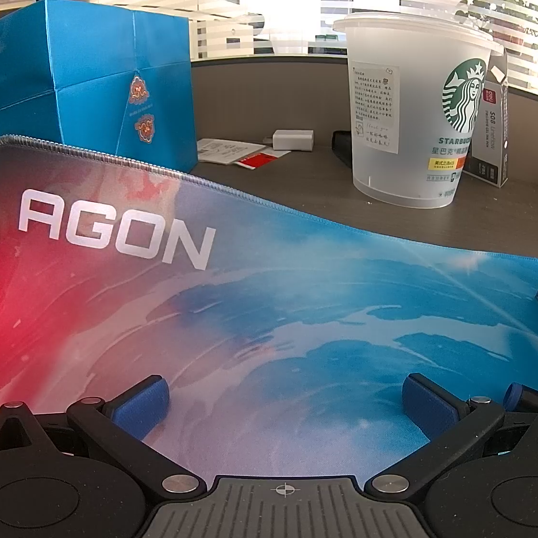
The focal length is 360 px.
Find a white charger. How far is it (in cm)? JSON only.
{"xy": [293, 139], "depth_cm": 43.8}
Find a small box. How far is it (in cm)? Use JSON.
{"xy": [490, 138], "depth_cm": 33.1}
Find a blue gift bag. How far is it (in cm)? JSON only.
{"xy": [46, 90], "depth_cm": 13.8}
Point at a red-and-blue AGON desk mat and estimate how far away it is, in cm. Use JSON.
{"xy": [238, 306], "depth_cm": 20.3}
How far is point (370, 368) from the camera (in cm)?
16.8
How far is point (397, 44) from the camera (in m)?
0.226
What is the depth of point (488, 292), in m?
0.211
